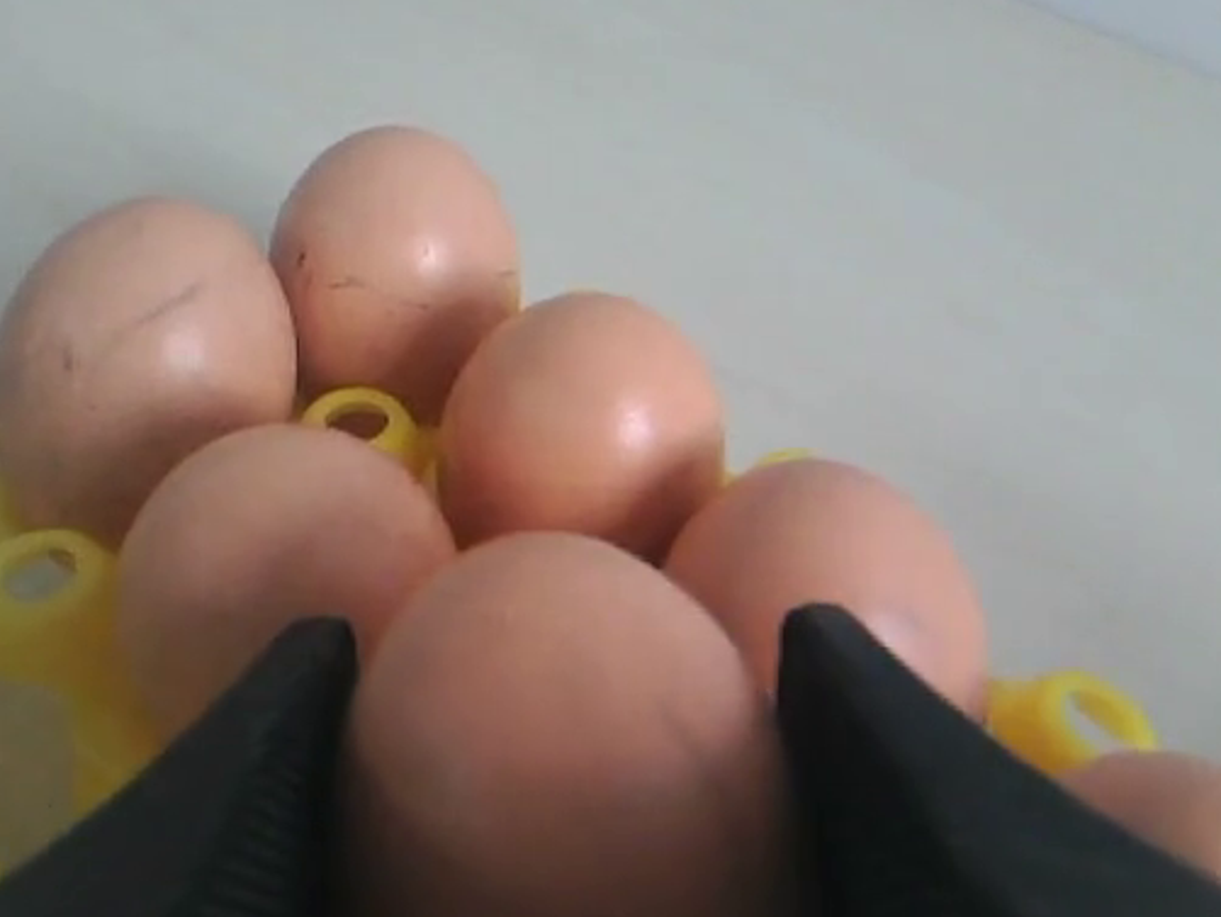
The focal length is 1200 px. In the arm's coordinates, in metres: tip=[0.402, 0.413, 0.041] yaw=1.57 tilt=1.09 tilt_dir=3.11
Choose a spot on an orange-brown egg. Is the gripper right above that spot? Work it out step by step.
Orange-brown egg: pixel (555, 782)
Where the gripper would land: (566, 701)
Gap right in the image ≈ -0.003 m
Gap up in the image ≈ -0.019 m
Image right, in the arm's axes = (cos(yaw), sin(yaw)) = (cos(1.57), sin(1.57)) = (0.001, 1.000)
Image up, in the arm's axes = (-sin(yaw), cos(yaw)) = (-1.000, 0.001)
Move = gap right × image right + gap up × image up = -0.003 × (0.001, 1.000) + (-0.019) × (-1.000, 0.001) = (0.019, -0.003) m
Goal = tip + move = (0.402, 0.413) + (0.019, -0.003) = (0.421, 0.410) m
Length of the move = √(0.019² + (-0.003)²) = 0.019 m
Lined up (within 0.02 m)? 0.019 < 0.02, so yes
